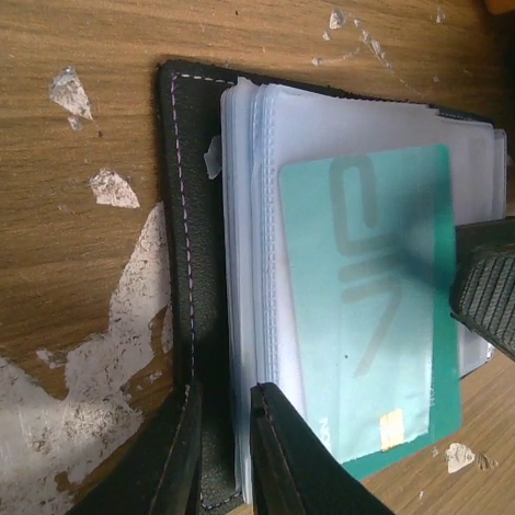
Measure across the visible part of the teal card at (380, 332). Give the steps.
Physical size ~ 8.4 cm
Endpoints: (362, 155), (394, 461)
Size in the image = sqrt((394 - 362)**2 + (461 - 155)**2) = 308 px
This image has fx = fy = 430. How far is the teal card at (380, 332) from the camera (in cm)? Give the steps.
Distance from the camera = focal length * physical size / size in the image = 430 * 8.4 / 308 = 11.7 cm
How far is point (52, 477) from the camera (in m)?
0.082
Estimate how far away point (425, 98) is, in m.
0.152
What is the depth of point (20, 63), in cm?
7.4
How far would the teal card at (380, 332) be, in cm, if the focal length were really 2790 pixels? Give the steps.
Distance from the camera = focal length * physical size / size in the image = 2790 * 8.4 / 308 = 76.1 cm
